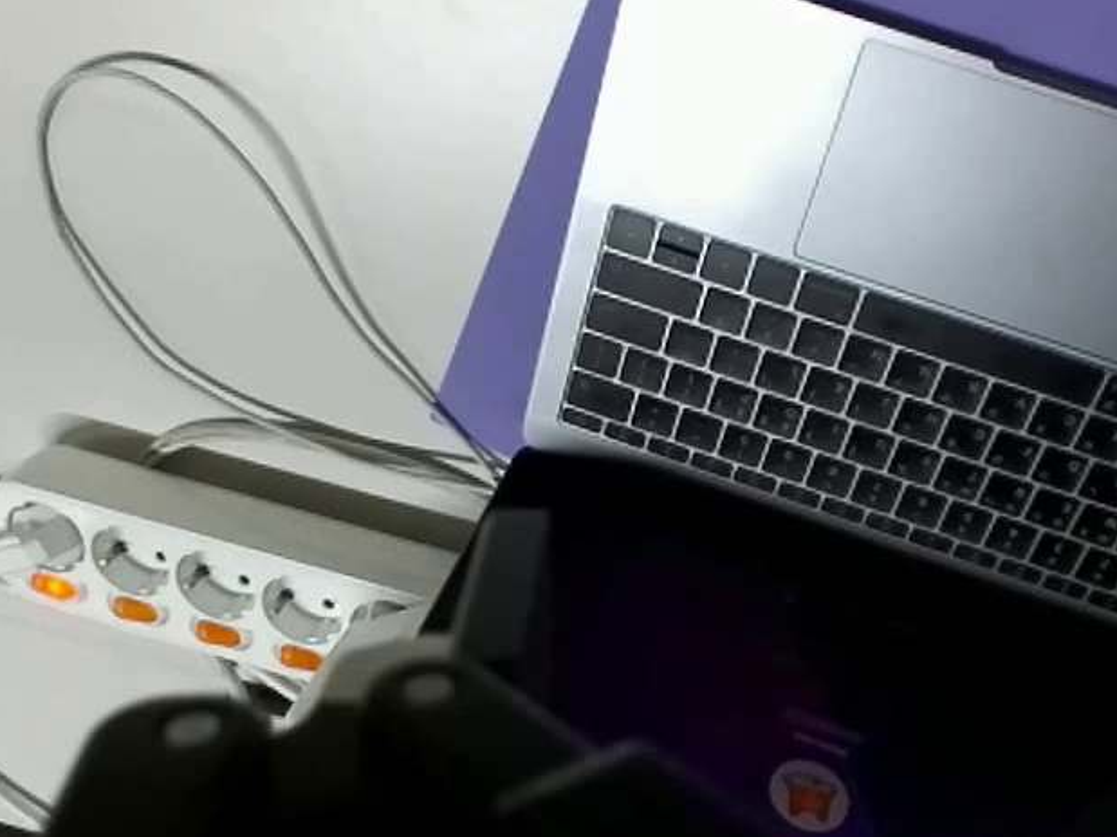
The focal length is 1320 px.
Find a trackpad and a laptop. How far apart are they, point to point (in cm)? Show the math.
Trackpad: at (1006, 201), depth ≈ 46.9 cm
Laptop: at (1013, 321), depth ≈ 48.9 cm
Offset in the image plane ≈ 4.2 cm
Depth offset = 48.9 - 46.9 = 2.0 cm
Straight-line distance = √(offset in the image plane² + depth offset²) = √(4.2² + 2.0²) = 4.7 cm
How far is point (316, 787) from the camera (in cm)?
11.0
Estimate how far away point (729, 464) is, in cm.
54.6
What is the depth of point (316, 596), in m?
0.600
